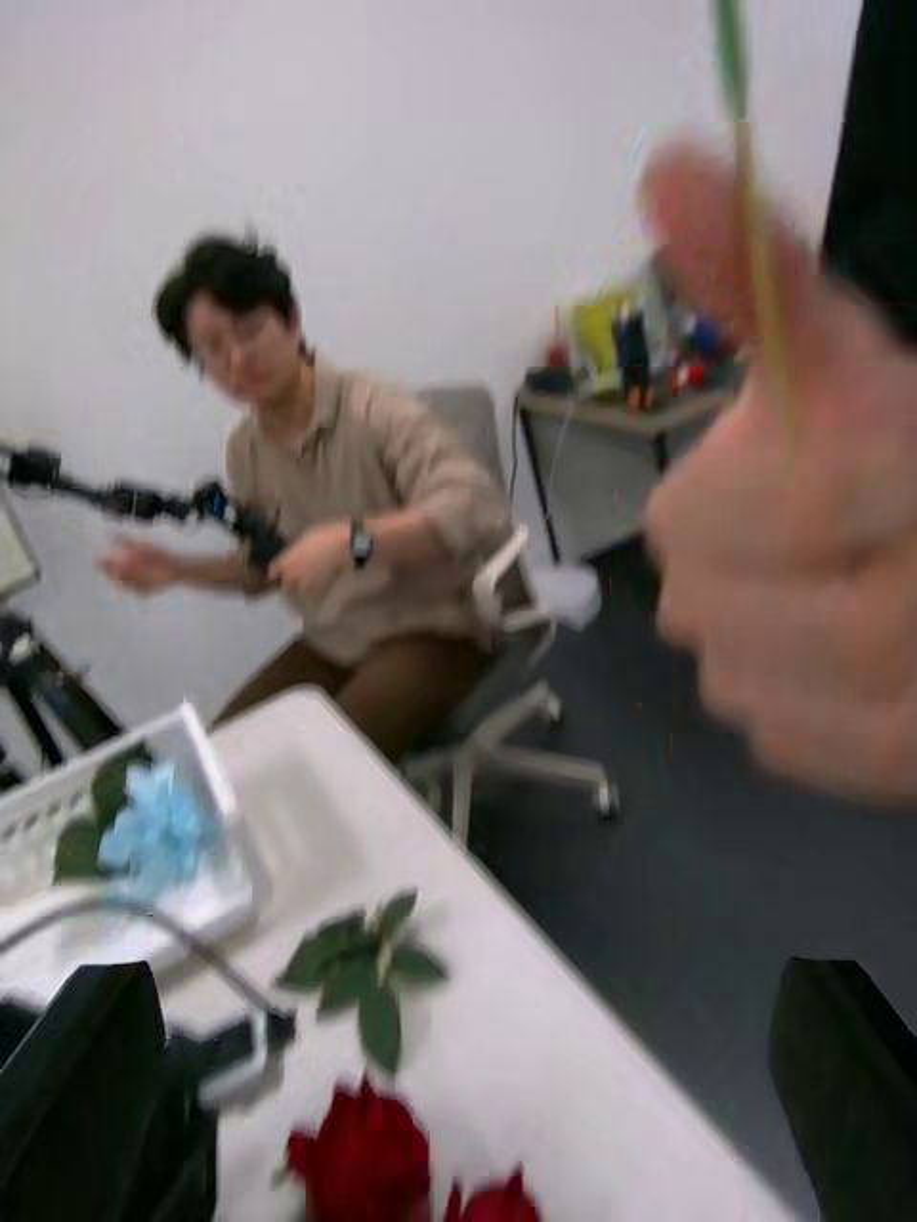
> Which direction would be a mistaken instruction for sliding from the blue bloom over to the red flower at (367, 1156) in this image, left or right?
left
> To make the blue bloom bump the red flower at (367, 1156) by a sideways shove, should the shove go leftward or rightward, as the camera sees it?
rightward
> For the blue bloom and the red flower at (367, 1156) to be equally far from the camera by moving only the red flower at (367, 1156), should the red flower at (367, 1156) go toward the camera or away from the camera?
away from the camera
> Would the camera flash's light be weaker by the time it reached the red flower at (367, 1156) than at the blue bloom?
no
